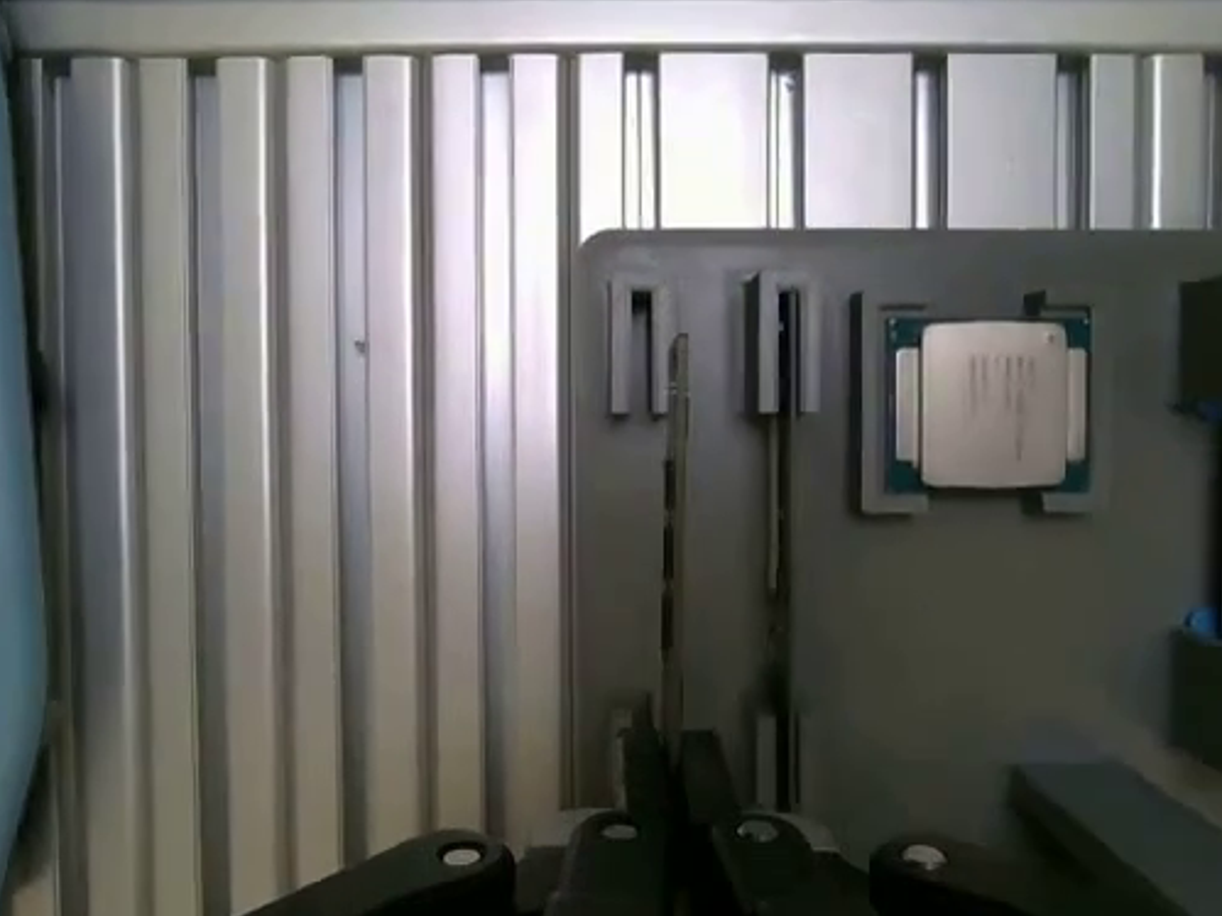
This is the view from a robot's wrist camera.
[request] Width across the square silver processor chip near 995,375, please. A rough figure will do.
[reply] 38 mm
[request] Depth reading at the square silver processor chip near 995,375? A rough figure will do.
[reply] 243 mm
